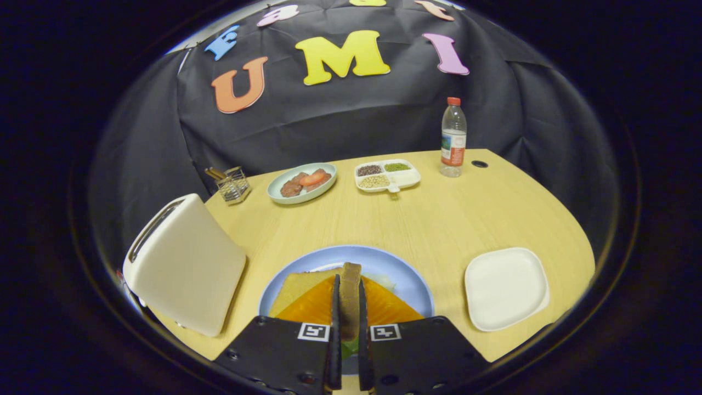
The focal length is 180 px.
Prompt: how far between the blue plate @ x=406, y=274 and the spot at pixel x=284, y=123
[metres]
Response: As the crow flies, the blue plate @ x=406, y=274 to the spot at pixel x=284, y=123 is 0.741 m.

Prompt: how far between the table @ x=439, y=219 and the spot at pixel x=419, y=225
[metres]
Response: As the crow flies, the table @ x=439, y=219 to the spot at pixel x=419, y=225 is 0.041 m.

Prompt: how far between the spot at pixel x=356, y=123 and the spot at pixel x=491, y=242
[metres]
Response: As the crow flies, the spot at pixel x=356, y=123 to the spot at pixel x=491, y=242 is 0.653 m.

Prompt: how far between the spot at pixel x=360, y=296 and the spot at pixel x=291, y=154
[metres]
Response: As the crow flies, the spot at pixel x=360, y=296 to the spot at pixel x=291, y=154 is 0.740 m.

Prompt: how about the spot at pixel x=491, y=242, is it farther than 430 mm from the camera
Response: no

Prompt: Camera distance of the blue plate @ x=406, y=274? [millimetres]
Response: The blue plate @ x=406, y=274 sits 187 mm from the camera.

